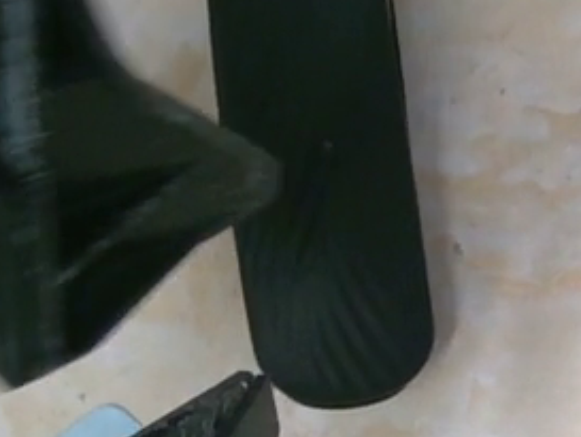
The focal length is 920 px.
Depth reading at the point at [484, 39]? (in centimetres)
32.6
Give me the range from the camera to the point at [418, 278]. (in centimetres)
30.0
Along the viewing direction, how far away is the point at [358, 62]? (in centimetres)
30.5
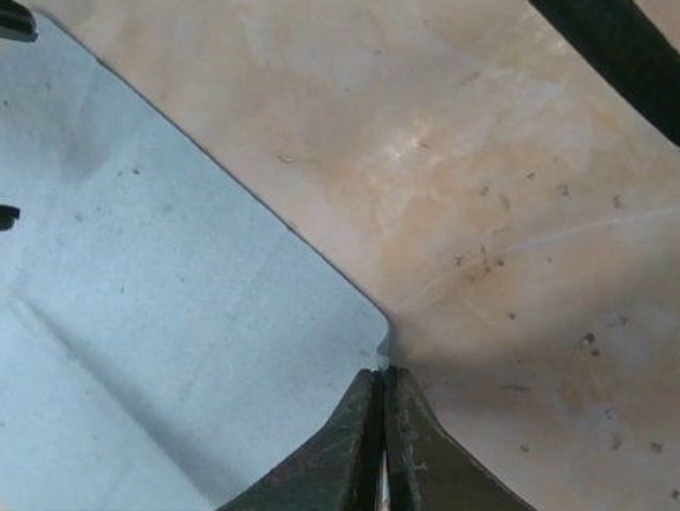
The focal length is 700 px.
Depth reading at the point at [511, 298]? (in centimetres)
13.6
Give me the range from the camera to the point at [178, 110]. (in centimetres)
16.1
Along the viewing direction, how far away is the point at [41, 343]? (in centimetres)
19.4
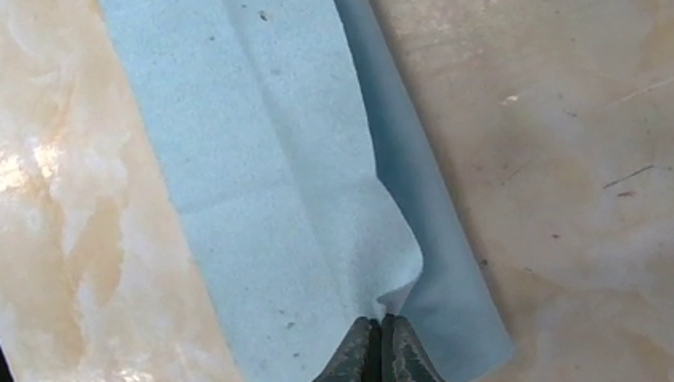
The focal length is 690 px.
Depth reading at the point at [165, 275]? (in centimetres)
19.0
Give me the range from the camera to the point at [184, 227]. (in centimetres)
18.7
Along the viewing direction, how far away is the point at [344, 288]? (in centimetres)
16.2
